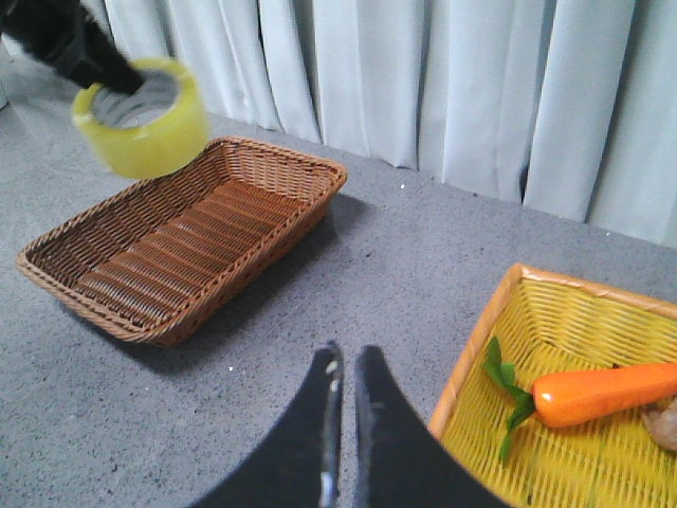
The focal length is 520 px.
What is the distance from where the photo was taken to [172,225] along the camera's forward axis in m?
0.677

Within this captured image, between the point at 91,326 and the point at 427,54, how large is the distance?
510 mm

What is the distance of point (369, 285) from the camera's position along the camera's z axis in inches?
22.82

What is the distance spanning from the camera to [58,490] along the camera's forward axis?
41.7 centimetres

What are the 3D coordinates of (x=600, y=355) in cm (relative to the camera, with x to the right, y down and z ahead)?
(22.8, 9.9, 46.2)

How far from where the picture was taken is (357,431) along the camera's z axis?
8.3 cm

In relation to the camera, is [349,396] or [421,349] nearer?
[349,396]

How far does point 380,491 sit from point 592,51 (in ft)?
1.849

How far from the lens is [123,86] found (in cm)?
43.4

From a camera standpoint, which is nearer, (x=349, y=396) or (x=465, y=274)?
(x=349, y=396)

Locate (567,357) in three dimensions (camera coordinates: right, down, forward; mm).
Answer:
(203, 103, 472)

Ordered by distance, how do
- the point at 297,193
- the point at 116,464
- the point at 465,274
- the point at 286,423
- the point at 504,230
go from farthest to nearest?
1. the point at 297,193
2. the point at 504,230
3. the point at 465,274
4. the point at 116,464
5. the point at 286,423

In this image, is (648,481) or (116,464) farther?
(116,464)

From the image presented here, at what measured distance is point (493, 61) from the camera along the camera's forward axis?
1.890 feet

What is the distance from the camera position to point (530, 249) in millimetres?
606

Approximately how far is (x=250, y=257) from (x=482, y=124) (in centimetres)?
32.1

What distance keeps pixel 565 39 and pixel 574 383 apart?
33.7 centimetres

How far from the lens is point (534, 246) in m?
0.611

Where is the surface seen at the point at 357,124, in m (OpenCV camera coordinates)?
(0.021, -0.176, 0.769)

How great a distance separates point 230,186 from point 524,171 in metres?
0.398

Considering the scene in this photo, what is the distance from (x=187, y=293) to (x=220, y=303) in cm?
5.9

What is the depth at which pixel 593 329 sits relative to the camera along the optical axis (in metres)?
0.463

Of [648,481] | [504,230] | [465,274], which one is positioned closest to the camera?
[648,481]
